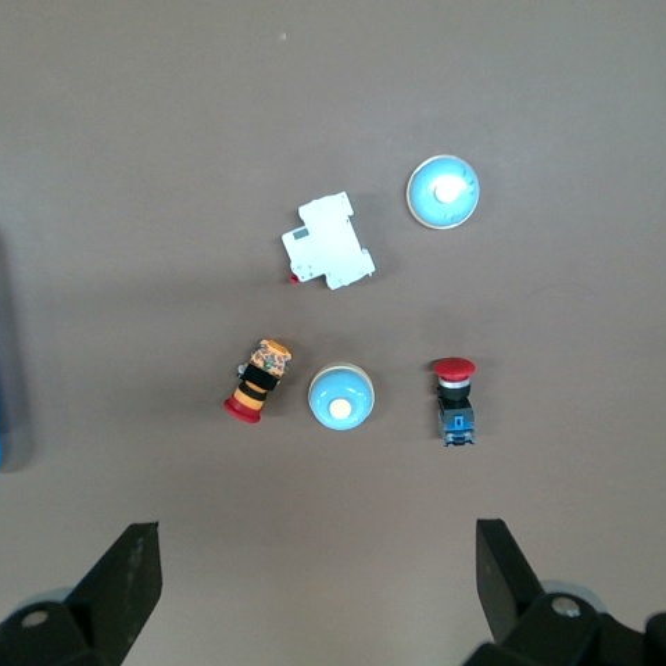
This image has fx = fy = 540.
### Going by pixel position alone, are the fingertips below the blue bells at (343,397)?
Yes

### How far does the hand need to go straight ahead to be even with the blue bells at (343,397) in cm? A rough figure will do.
About 33 centimetres

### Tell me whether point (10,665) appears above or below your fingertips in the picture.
Below

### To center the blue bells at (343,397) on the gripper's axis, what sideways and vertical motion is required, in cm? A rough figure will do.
1 centimetre right and 4 centimetres down

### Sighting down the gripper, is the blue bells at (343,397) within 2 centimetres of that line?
No

